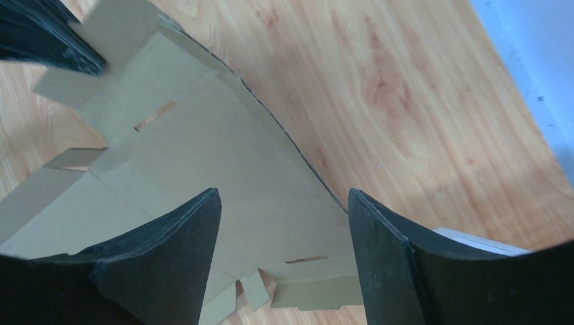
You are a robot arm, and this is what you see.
The point at column 95, row 57 from the point at column 95, row 124, distance, in cm? Digits only.

6.7

Depth estimate for the point at column 95, row 124, please. Give it in cm. Digits only.

21.2

Given the point at column 439, row 260 and the point at column 95, row 57, return the one closer to the camera.

point at column 439, row 260

More than 20 cm between the camera and the point at column 147, row 215?

Yes

From this vantage point, how far off is the point at column 209, row 214, in cm? Digits only.

12.8

